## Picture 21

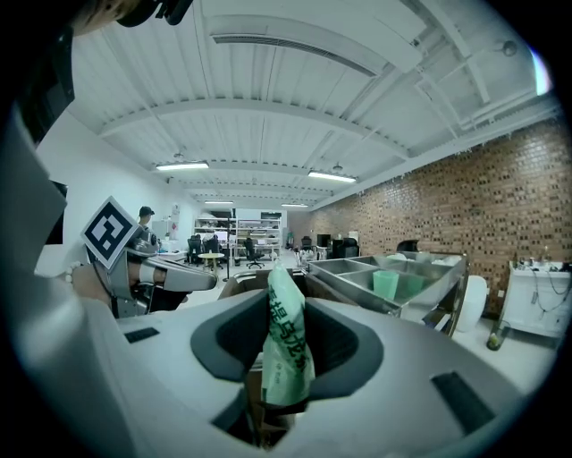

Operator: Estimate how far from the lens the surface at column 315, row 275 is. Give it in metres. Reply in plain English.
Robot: About 0.49 m.
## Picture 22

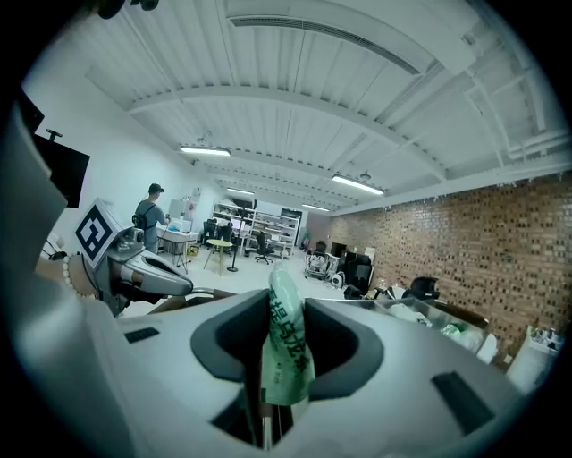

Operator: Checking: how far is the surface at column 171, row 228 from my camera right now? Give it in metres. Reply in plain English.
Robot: I'd say 2.40 m.
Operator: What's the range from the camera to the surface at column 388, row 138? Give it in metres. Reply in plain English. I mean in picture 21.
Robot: About 1.75 m.
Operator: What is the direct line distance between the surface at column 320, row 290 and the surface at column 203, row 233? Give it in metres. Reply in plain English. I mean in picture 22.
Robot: The distance is about 4.38 m.
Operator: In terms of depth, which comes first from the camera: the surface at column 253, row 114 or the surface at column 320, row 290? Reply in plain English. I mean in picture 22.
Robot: The surface at column 253, row 114 is closest.
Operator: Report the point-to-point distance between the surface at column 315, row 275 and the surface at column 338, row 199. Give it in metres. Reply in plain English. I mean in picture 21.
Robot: 4.26 m or so.
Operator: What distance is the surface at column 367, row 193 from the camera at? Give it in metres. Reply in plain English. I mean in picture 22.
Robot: I'd say 3.52 m.
